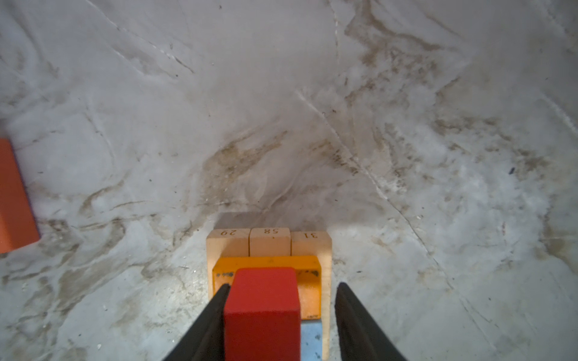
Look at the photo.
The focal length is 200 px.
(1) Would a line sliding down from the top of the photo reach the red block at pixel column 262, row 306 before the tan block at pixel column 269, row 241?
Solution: no
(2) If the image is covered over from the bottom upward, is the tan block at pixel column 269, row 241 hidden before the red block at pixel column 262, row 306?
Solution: no
